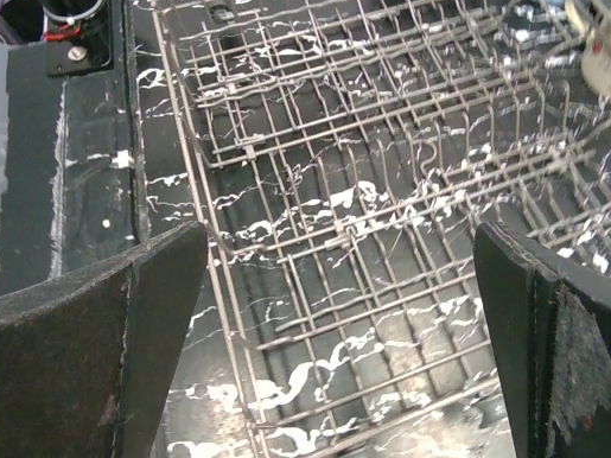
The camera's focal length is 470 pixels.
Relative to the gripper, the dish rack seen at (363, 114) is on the right.
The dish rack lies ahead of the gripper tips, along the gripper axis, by 28.7 centimeters.
